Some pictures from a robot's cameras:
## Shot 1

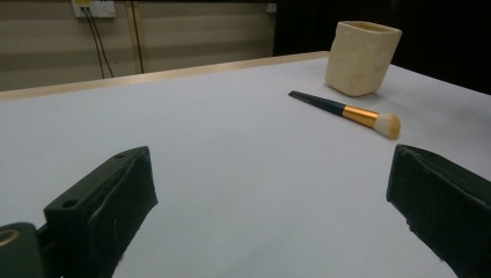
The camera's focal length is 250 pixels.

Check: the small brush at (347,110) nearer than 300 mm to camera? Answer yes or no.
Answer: no
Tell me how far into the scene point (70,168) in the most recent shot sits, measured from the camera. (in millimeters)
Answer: 238 mm
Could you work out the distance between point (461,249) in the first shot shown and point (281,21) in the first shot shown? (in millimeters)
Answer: 1462 mm
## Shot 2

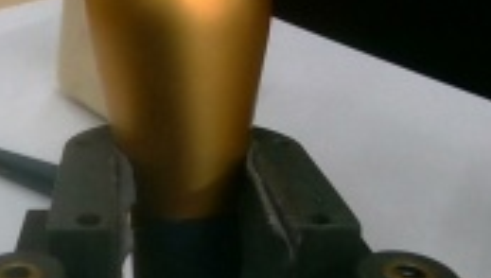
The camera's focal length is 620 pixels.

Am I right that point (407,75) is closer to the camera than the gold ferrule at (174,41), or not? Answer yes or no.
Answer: no
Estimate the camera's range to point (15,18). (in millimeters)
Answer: 463 mm
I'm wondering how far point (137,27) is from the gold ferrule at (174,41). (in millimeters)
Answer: 5 mm
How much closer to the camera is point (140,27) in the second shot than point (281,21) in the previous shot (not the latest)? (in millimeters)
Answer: 1283 mm
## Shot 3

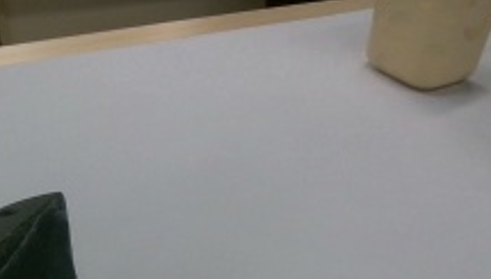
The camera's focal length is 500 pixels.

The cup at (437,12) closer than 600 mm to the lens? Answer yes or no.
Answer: yes
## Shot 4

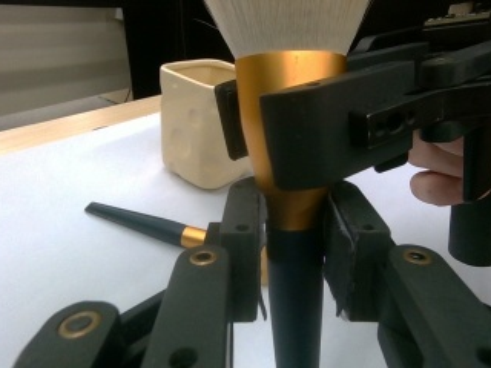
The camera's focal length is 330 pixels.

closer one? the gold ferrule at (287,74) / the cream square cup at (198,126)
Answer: the gold ferrule
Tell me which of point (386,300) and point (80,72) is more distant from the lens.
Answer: point (80,72)
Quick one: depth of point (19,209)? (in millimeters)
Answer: 281 mm
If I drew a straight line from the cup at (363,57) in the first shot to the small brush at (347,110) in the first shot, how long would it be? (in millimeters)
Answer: 98 mm
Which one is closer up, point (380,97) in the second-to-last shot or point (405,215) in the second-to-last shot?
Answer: point (405,215) in the second-to-last shot
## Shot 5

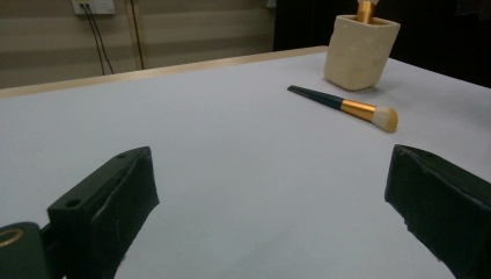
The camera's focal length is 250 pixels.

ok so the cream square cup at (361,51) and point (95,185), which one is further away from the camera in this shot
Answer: the cream square cup at (361,51)
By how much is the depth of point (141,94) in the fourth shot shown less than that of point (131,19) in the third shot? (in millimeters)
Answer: 273 mm
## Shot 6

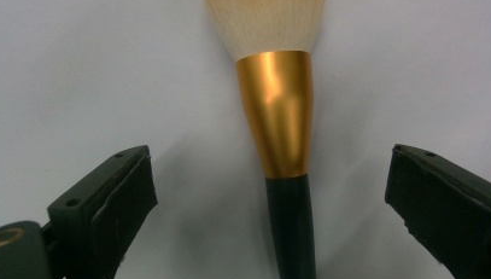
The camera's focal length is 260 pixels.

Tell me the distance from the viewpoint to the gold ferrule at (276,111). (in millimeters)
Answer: 93 mm
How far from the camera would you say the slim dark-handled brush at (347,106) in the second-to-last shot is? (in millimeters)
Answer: 359 mm
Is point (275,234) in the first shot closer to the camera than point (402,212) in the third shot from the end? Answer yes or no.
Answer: yes
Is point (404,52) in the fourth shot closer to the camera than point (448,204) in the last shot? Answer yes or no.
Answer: no
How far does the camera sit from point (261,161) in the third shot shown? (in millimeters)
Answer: 311 mm
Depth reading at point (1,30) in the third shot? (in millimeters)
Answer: 1404 mm
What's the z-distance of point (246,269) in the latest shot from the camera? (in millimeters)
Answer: 116 mm
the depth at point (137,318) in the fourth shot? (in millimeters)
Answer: 65 mm
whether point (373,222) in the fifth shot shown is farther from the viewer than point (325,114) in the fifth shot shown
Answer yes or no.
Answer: no
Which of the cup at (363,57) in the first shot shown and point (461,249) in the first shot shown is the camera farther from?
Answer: the cup at (363,57) in the first shot shown
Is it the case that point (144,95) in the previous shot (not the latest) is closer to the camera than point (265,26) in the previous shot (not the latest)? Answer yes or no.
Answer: yes
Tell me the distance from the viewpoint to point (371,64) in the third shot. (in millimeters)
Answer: 465 mm
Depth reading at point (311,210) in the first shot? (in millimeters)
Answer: 219 mm
